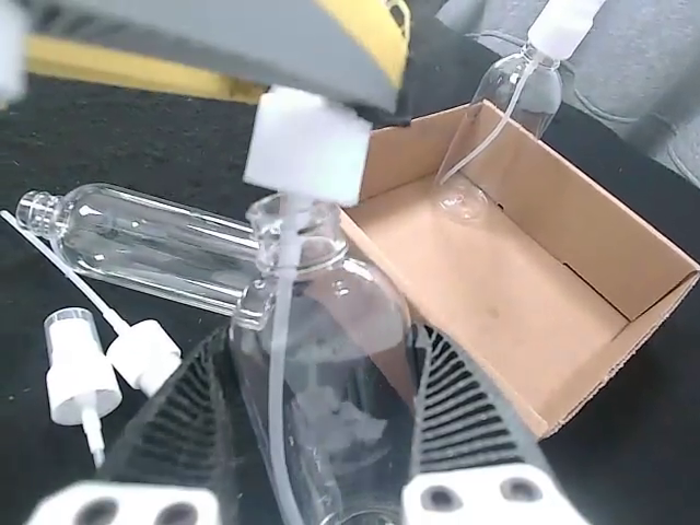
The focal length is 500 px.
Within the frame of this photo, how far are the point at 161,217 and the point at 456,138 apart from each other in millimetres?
167

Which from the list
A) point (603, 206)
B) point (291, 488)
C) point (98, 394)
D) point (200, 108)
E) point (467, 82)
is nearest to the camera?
point (291, 488)

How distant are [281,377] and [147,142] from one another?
0.755 ft

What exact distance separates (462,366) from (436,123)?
0.22m

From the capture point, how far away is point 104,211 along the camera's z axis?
0.21 metres

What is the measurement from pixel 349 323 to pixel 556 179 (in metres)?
0.22

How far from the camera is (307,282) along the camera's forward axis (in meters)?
0.11

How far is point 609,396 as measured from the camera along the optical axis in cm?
24.9

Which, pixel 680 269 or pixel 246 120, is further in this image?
pixel 246 120

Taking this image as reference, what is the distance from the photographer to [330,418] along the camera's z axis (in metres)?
0.12

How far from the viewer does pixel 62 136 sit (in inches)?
11.18

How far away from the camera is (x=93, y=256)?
209mm

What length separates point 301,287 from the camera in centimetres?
11.2

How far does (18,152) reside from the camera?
0.27m

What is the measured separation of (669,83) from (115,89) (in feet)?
1.88

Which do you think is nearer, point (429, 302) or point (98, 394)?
point (98, 394)

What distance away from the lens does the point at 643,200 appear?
1.223 ft

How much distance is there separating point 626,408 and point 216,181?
24.8 cm

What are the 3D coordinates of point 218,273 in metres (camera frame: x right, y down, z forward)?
(-0.054, 0.007, 0.212)

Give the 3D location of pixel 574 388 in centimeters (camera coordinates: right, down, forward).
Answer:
(10.2, 5.8, 22.2)

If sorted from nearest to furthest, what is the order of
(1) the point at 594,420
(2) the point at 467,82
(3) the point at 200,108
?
(1) the point at 594,420, (3) the point at 200,108, (2) the point at 467,82

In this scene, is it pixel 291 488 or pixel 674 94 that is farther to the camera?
pixel 674 94

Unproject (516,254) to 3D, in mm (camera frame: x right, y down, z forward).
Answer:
(105, -2, 304)
